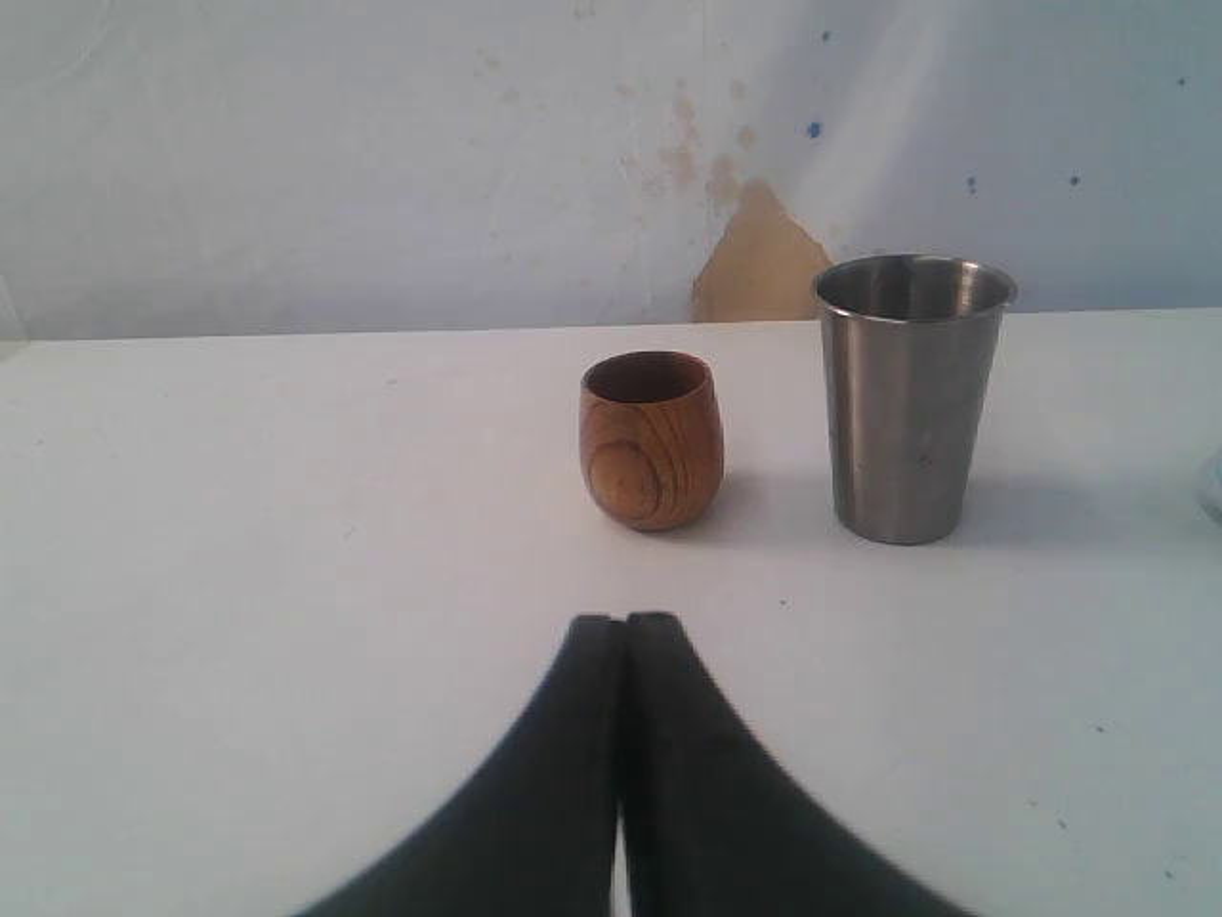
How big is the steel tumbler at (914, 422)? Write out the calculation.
Actual span ≈ 13.6 cm
Edge pixels: (914, 255), (914, 545)
Span in pixels = 545 − 255 = 290 px
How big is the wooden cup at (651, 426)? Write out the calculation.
Actual span ≈ 9.6 cm
Edge pixels: (651, 352), (651, 532)
Span in pixels = 532 − 352 = 180 px
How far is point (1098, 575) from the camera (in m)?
0.41
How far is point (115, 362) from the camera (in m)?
0.74
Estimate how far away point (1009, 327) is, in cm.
67.6
